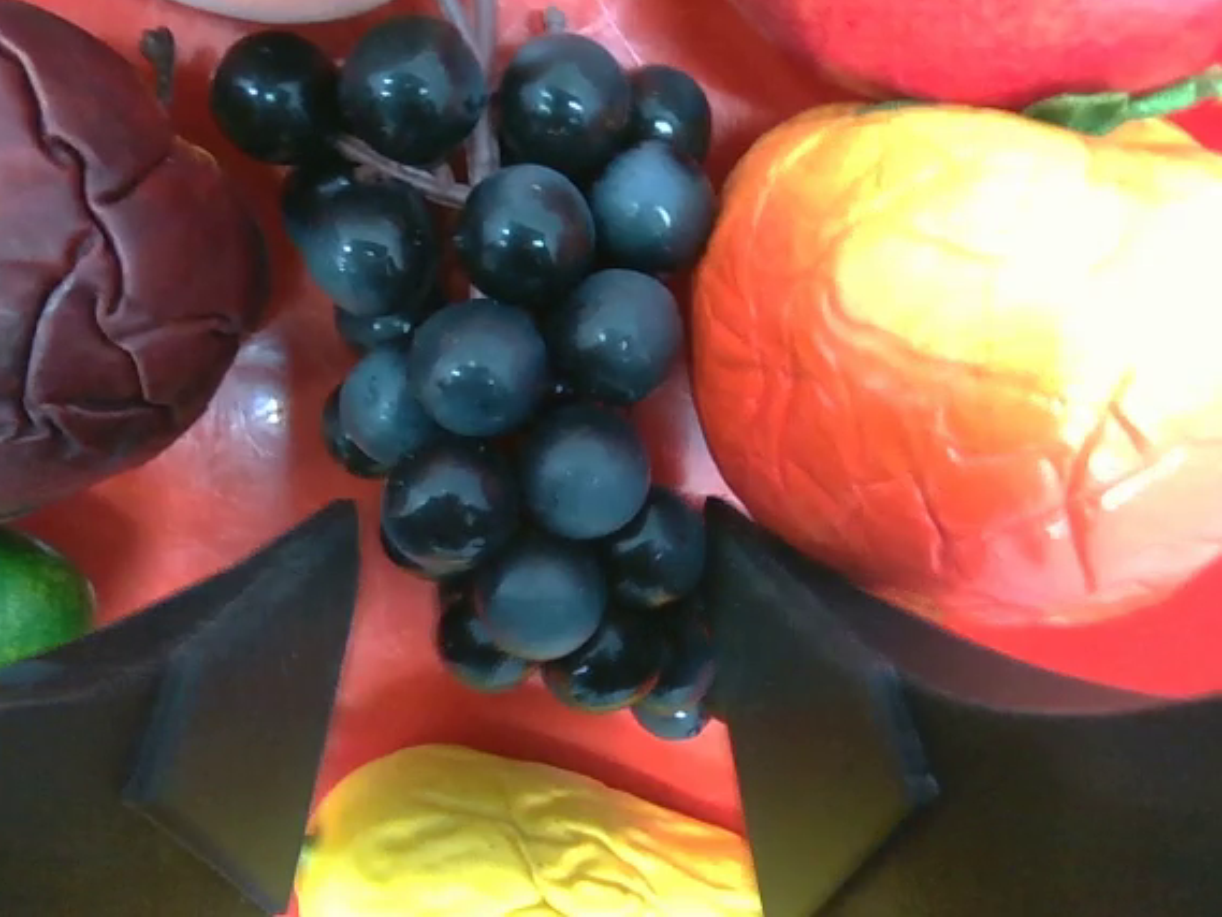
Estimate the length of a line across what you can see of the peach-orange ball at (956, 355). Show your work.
True span: about 5.9 cm
Edges: (956, 106), (956, 619)
Span in pixels = 619 - 106 = 513 px
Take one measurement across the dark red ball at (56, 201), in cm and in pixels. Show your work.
True span: about 5.6 cm
Edges: (56, 18), (56, 499)
Span in pixels = 499 - 18 = 481 px
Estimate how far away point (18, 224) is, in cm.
8.6
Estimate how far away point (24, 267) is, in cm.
8.7
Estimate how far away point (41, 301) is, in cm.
8.8
